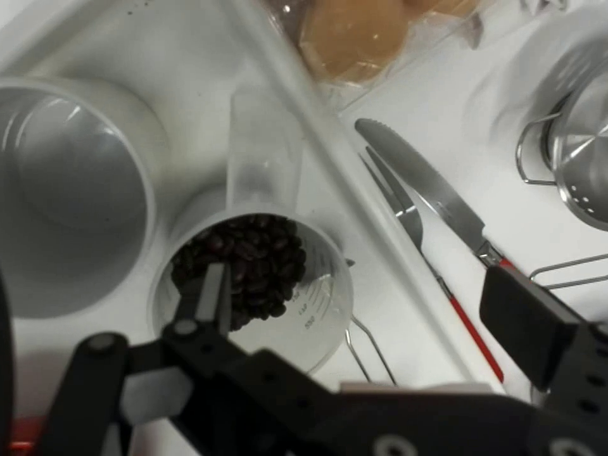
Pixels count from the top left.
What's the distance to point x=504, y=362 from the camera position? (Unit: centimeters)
About 33.6 centimeters
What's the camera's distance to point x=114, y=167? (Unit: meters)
About 0.233 meters
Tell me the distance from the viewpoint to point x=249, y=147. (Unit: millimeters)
About 248 millimeters
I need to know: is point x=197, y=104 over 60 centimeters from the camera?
No
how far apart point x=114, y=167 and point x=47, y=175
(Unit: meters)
About 0.033 meters
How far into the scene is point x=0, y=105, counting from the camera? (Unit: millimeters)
About 179 millimeters
